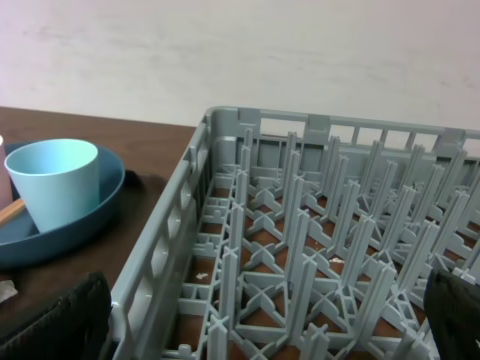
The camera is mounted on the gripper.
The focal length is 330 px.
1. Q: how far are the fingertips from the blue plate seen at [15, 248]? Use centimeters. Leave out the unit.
26.2
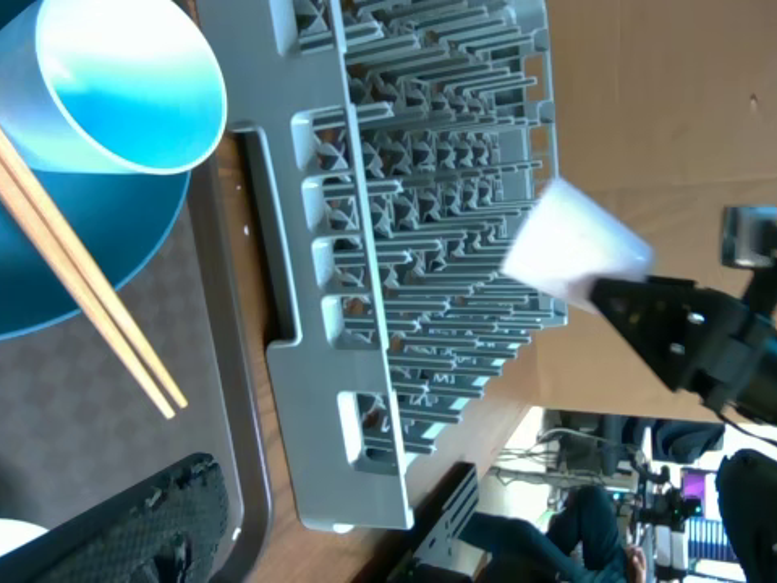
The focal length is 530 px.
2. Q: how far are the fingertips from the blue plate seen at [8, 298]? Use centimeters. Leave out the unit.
22.7
